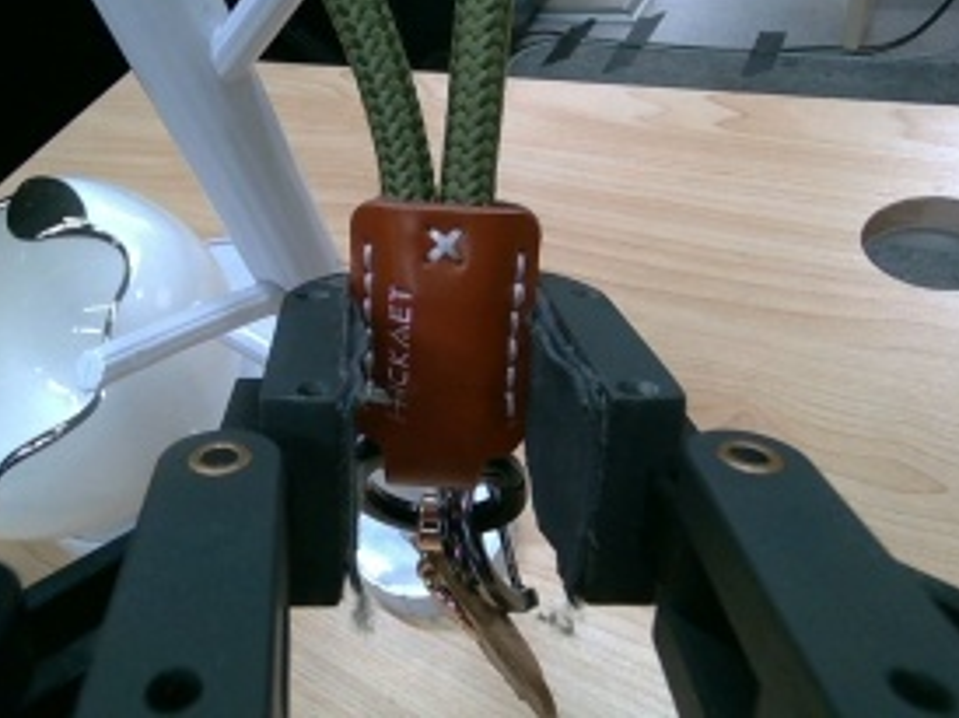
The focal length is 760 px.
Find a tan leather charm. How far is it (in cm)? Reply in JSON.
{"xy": [442, 278], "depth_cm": 8.8}
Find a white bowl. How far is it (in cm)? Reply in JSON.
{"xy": [36, 446], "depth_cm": 22.8}
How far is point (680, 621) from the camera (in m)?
0.074
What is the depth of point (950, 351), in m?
0.255
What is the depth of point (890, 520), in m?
0.226
